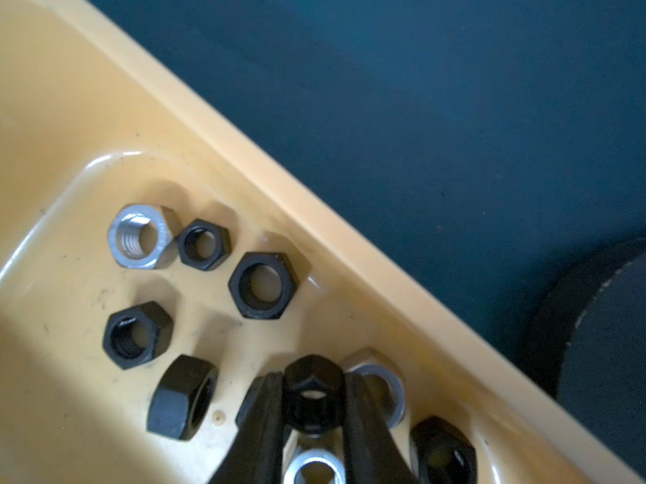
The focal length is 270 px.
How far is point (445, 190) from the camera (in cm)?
11.6
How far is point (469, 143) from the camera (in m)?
0.117
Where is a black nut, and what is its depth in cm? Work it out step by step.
Location: (314, 380)
Endpoints: (282, 393), (343, 395)
Size in pixels = sqrt((343 - 282)^2 + (395 - 393)^2) = 61 px
True size: about 1.9 cm
Depth = focal length * true size / size in pixels = 270 * 1.9 / 61 = 8.4 cm
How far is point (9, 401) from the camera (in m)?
0.111
